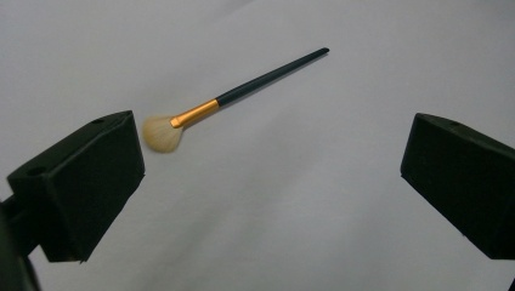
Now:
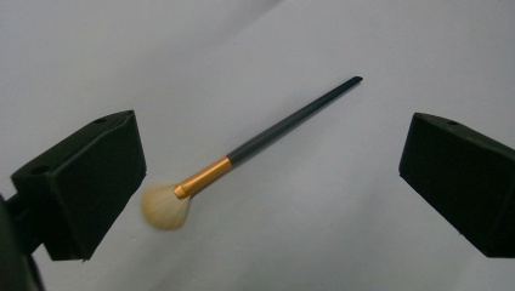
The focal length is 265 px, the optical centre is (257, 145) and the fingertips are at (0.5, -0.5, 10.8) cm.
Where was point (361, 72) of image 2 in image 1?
[328, 45]
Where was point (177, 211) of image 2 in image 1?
[172, 137]
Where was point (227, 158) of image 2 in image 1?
[215, 99]
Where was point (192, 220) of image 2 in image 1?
[184, 148]
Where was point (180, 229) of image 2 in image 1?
[173, 154]
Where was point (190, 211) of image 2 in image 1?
[182, 140]
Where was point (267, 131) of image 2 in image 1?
[249, 83]
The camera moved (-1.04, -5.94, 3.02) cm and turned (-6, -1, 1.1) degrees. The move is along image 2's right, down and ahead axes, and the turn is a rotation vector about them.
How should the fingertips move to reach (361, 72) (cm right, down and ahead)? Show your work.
In image 1: (328, 45)
Lens distortion: small
With the camera's turn undone = (328, 45) rotated by (6, 1, -1.1) degrees = (334, 10)
Disparity in y = 10 − 72 = -62 px
Pixels from centre = 10 − 145 = -135 px
Depth = (focal length × move down − pixels from centre × move ahead) / disparity = (265 × (-5.94) − (-135) × 3.02) / (-62) = (-1574.1 − (-407.7)) / (-62) = -1166.4 / (-62) = 18.8 cm
Right of the camera ≈ 7.4 cm
Down from the camera ≈ -5.3 cm
From the fingertips = (right, down, depth) − fingertips = (7.4, -5.3, 18.8) − (0.5, -0.5, 10.8) = (6.9, -4.8, 8.0) cm
Is that point where the fingertips would close? no
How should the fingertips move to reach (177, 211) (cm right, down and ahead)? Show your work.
In image 1: (172, 137)
Lens distortion: small
With the camera's turn undone = (172, 137) rotated by (6, 1, -1.1) degrees = (176, 111)
Disparity in y = 111 − 211 = -100 px
Pixels from centre = 111 − 145 = -34 px
Depth = (focal length × move down − pixels from centre × move ahead) / disparity = (265 × (-5.94) − (-34) × 3.02) / (-100) = (-1574.1 − (-102.68)) / (-100) = -1471.42 / (-100) = 14.7 cm
Right of the camera = (x − centre x) × depth / focal length = (177 − 257) × 14.7 / 265 = -4.4 cm
Down from the camera = (y − centre y) × depth / focal length = (211 − 145) × 14.7 / 265 = 3.7 cm
From the fingertips = (right, down, depth) − fingertips = (-4.4, 3.7, 14.7) − (0.5, -0.5, 10.8) = (-4.9, 4.2, 3.9) cm
Is that point where the fingertips would close? no
